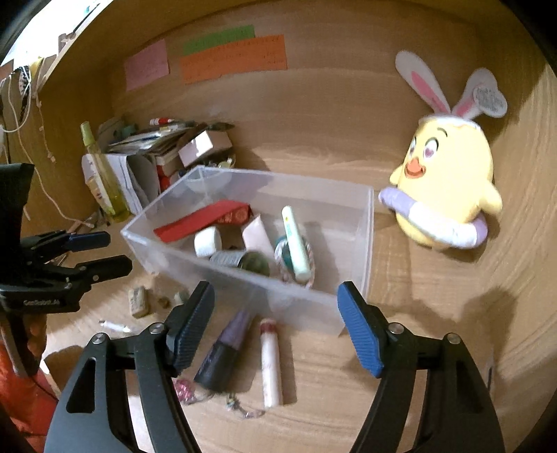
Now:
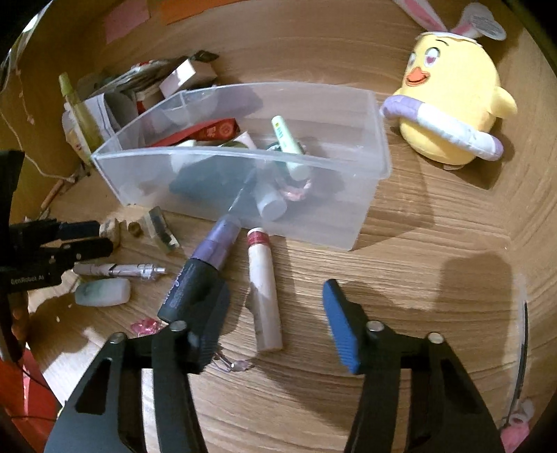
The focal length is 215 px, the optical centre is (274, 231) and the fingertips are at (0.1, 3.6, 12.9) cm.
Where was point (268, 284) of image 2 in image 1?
[275, 362]
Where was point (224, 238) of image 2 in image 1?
[242, 326]
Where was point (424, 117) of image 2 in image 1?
[413, 220]
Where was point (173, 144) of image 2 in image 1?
[195, 229]
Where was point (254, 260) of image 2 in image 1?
[264, 344]
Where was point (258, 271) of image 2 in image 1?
[267, 353]
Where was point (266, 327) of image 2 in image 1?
[273, 391]
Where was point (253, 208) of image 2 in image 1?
[265, 300]
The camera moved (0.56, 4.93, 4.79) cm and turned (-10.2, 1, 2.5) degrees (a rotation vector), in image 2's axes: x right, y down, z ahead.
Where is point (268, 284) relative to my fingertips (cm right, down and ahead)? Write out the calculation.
Match in image 1: (275, 362)
Lens distortion: too large to triangulate
Estimated depth ≈ 12.7 cm
Right of the camera = (x - centre x) × depth / focal length = (268 - 274) × 12.7 / 215 = -0.4 cm
Down from the camera = (y - centre y) × depth / focal length = (284 - 231) × 12.7 / 215 = 3.1 cm
Offset = (right, down, depth) - fingertips = (-0.4, 3.1, 12.7) - (0.1, 3.6, 12.9) = (-0.5, -0.5, -0.2) cm
If I closed now, would that point be between the fingertips? yes
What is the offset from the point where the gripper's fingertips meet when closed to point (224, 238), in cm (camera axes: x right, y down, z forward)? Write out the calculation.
Match in image 1: (242, 326)
Lens distortion: too large to triangulate
Estimated depth ≈ 14.7 cm
Right of the camera = (x - centre x) × depth / focal length = (224 - 274) × 14.7 / 215 = -3.4 cm
Down from the camera = (y - centre y) × depth / focal length = (238 - 231) × 14.7 / 215 = 0.5 cm
Offset = (right, down, depth) - fingertips = (-3.4, 0.5, 14.7) - (0.1, 3.6, 12.9) = (-3.5, -3.1, 1.8) cm
If I closed now, would that point be between the fingertips? no
